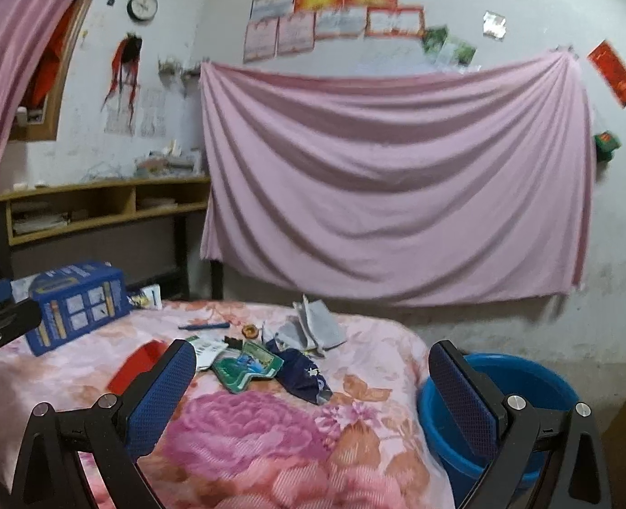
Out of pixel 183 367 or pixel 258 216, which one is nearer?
pixel 183 367

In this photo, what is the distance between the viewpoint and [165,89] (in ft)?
3.98

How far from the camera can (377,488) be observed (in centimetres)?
14.6

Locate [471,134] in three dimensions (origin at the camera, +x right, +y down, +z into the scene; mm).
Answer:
(623, -477, 898)

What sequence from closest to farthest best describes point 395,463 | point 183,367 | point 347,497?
point 183,367 → point 347,497 → point 395,463

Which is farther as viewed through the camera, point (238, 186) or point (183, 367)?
point (238, 186)

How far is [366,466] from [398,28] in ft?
4.75

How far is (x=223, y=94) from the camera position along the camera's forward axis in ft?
3.86

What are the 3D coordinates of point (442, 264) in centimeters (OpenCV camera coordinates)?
(50.9, 3.8, 101.2)

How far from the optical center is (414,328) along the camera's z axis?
1.19 meters

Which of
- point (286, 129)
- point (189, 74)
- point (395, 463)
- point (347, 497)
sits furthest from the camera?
point (189, 74)

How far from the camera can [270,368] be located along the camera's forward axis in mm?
280

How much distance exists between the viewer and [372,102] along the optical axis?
996mm

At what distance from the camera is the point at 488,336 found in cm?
106.6

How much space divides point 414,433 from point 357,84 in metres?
1.18

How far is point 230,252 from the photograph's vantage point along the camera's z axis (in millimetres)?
1307

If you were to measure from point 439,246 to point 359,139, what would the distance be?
53.4 centimetres

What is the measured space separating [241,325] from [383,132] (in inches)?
37.29

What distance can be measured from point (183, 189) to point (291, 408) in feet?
4.18

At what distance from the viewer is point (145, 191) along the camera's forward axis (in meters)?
1.06

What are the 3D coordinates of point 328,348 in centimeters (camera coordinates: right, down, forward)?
(2.1, 12.5, 35.7)

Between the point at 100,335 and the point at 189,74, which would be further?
the point at 189,74

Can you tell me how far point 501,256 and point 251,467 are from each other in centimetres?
111.0
